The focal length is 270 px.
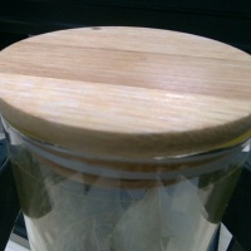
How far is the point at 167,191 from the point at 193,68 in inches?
1.32

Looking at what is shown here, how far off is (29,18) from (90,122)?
373 millimetres

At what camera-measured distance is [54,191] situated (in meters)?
0.06

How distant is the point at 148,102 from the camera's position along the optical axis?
2.20 inches

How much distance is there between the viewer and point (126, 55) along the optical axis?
78 millimetres

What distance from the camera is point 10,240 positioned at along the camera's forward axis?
26.7 centimetres

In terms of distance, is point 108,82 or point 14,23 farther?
point 14,23

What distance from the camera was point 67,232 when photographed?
64 mm

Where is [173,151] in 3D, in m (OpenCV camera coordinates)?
(0.008, 0.005, 0.050)

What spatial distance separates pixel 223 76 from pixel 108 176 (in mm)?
38

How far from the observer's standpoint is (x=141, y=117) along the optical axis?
2.00 inches

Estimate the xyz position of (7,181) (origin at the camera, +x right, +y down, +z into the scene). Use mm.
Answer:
(-35, 17, 77)

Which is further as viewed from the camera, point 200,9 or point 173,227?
point 200,9

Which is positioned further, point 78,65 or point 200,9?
point 200,9

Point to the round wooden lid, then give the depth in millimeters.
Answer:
(130,83), 63 millimeters

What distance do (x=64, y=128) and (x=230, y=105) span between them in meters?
0.03

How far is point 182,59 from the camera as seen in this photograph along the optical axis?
0.08 metres

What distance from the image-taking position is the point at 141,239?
6.2 cm
